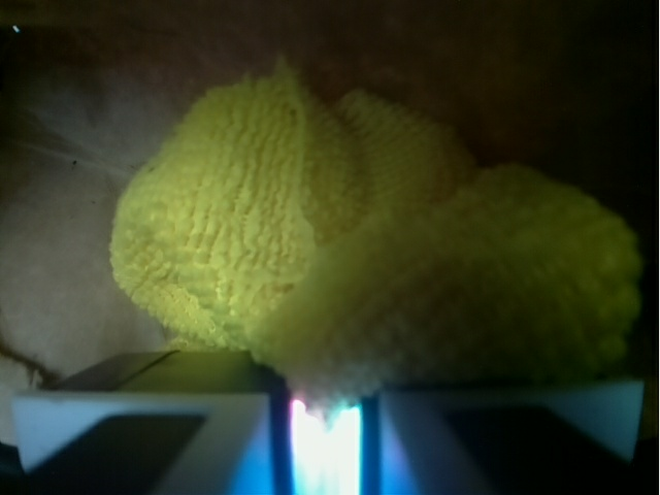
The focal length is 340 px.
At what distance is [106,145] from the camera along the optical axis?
0.082 meters

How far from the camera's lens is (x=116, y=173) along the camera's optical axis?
0.268 ft

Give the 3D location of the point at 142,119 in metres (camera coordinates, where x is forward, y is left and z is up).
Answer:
(0.079, 0.041, 0.032)

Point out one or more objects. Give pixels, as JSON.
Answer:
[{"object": "yellow cloth", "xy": [360, 269]}]

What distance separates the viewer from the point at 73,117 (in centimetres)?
8.0

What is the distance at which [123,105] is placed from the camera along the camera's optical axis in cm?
7.8

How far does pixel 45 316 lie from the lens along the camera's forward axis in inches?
2.60

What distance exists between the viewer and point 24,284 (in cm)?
6.7

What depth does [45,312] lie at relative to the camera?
66 mm

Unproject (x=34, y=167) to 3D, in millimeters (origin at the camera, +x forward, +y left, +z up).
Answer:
(78, 68, 21)

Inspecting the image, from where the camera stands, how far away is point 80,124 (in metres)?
0.080
